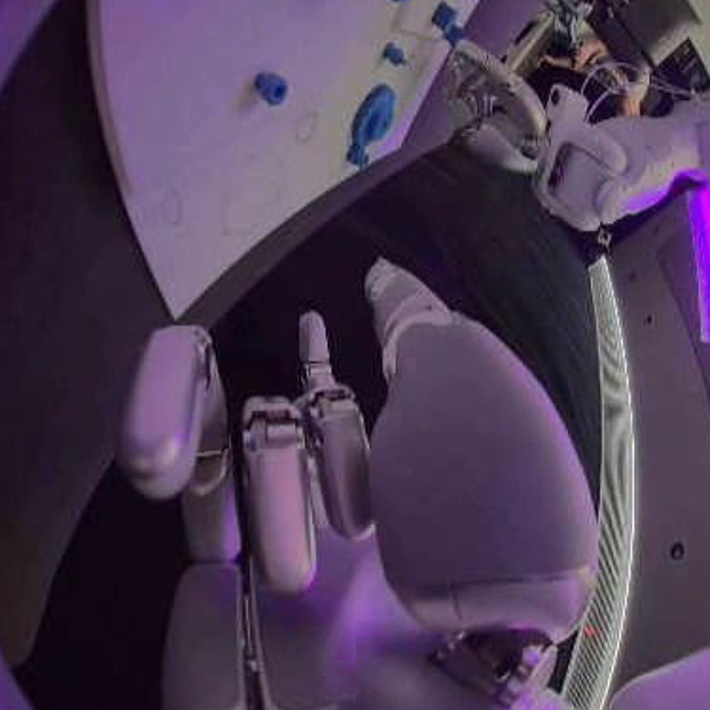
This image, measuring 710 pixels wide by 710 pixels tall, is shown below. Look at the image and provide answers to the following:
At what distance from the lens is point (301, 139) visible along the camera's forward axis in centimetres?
18.6

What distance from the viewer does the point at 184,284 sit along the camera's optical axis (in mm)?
177

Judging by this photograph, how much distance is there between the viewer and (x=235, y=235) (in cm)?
20.1

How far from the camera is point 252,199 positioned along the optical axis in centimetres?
19.0

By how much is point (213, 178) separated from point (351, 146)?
0.584ft

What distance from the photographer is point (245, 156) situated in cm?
14.9

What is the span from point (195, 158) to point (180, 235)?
0.046m

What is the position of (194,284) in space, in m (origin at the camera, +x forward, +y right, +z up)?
(0.188, -0.135, 0.047)

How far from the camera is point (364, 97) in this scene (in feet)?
0.674

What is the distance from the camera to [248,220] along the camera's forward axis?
0.667 feet

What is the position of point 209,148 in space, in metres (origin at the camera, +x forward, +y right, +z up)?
(0.120, -0.087, 0.097)

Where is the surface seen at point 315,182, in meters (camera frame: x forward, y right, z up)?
(0.257, -0.046, 0.151)

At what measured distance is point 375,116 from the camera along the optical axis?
0.754 feet

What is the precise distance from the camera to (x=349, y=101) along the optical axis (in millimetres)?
193
